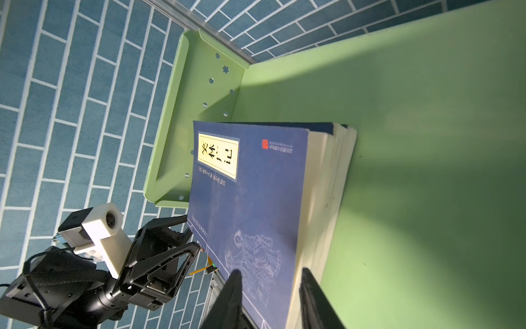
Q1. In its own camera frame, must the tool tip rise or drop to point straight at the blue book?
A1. Up.

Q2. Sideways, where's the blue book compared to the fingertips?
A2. 0.4 centimetres to the left.

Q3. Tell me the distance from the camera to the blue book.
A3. Around 12.2 centimetres.

